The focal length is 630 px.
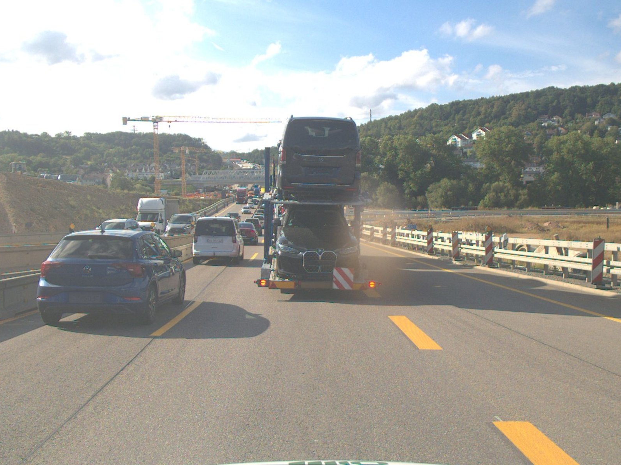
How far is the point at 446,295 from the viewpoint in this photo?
1420 cm

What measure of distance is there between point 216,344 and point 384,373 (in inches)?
102

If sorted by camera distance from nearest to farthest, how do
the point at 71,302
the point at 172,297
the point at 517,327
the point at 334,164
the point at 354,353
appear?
the point at 354,353 < the point at 71,302 < the point at 517,327 < the point at 172,297 < the point at 334,164

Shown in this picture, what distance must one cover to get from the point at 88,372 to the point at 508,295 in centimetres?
1018

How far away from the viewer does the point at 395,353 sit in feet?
25.2

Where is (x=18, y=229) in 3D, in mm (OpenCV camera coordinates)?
(-17452, -141, 37295)

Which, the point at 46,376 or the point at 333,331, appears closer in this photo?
the point at 46,376

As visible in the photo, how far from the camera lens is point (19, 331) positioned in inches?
352

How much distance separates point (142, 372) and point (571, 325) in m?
6.82

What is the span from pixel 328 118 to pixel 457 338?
6.29 meters

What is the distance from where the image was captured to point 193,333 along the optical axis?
894cm

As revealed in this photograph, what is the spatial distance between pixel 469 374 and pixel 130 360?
375cm

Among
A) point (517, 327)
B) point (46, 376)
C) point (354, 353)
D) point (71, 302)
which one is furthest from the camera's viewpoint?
point (517, 327)

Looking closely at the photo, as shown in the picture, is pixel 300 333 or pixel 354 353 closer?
pixel 354 353

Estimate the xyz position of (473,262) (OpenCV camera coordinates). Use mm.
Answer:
(6900, 1195, 26621)

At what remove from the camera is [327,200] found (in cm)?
1414

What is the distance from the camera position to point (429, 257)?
99.5ft

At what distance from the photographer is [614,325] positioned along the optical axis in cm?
1005

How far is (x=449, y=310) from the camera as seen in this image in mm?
11709

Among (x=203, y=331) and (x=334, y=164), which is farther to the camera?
(x=334, y=164)

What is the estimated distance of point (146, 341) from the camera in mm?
8543

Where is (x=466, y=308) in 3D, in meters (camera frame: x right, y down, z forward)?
(2.95, 1.37, 11.87)

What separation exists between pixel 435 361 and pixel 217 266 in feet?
55.9
